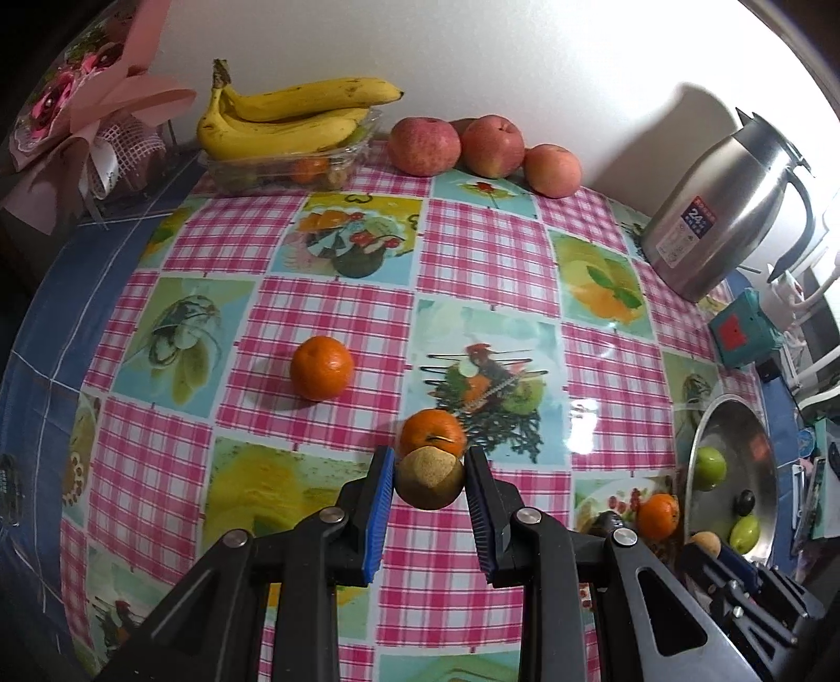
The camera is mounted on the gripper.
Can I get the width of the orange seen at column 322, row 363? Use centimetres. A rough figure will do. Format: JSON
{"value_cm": 4}
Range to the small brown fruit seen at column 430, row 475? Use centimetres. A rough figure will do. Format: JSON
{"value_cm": 11}
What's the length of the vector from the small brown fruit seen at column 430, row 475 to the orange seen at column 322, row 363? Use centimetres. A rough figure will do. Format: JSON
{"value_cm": 10}
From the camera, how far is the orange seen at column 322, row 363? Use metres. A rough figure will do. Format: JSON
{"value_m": 0.18}
